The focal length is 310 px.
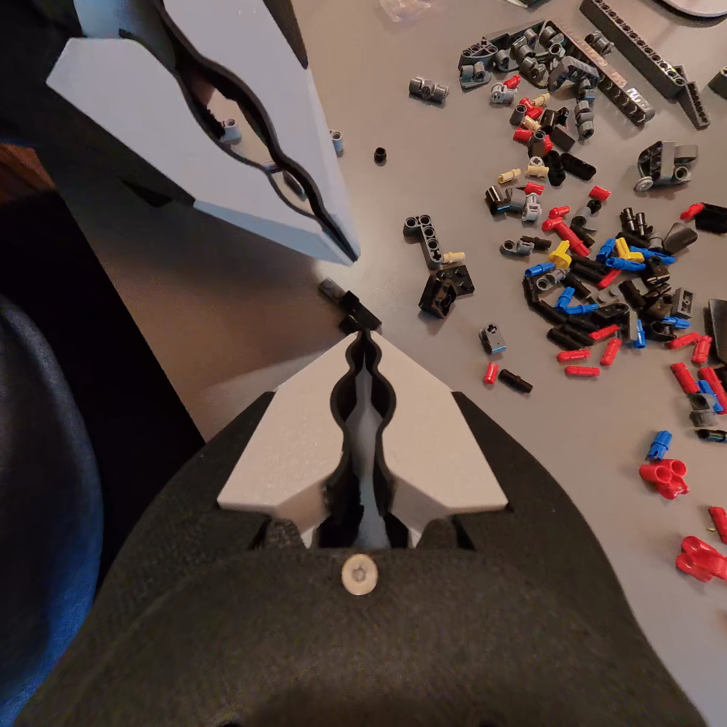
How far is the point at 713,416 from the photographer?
14.4cm

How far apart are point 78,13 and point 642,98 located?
0.952ft

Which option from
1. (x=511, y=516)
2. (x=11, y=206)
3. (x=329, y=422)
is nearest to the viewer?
(x=511, y=516)

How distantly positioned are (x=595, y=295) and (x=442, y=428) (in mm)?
142

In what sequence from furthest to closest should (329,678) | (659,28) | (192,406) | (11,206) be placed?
(11,206), (659,28), (192,406), (329,678)

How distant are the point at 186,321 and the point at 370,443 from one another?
0.115 m

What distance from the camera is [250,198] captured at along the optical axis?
108mm

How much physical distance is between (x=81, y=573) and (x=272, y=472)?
0.216 meters

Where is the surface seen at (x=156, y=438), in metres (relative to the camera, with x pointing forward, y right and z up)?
(0.220, -0.149, -0.054)

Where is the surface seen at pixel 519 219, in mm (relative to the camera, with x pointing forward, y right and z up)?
(180, 92, 85)

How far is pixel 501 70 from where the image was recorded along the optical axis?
21.0 cm

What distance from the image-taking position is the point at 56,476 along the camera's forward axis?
18.4cm

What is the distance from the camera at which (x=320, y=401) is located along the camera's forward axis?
0.297 feet

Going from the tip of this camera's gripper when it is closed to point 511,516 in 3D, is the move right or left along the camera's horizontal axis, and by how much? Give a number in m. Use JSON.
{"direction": "right", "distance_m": 0.030}

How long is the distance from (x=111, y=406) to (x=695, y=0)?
0.524 metres

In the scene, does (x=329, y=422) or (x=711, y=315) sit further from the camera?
(x=711, y=315)

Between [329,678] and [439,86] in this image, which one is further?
[439,86]

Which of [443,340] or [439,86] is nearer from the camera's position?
[443,340]

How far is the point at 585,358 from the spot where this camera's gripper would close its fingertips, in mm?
115

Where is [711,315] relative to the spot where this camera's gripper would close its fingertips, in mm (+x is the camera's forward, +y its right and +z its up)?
(12, 187, 11)

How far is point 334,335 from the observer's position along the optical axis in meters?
0.160

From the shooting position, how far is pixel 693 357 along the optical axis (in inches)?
6.18

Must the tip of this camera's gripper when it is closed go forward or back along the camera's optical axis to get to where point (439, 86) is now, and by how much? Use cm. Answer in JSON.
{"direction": "forward", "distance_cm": 4.4}

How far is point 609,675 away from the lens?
40 mm

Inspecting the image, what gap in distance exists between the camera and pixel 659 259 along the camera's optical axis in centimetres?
16.4

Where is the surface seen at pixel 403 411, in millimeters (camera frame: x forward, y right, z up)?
(88, 11, -14)

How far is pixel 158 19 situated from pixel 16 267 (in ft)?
0.869
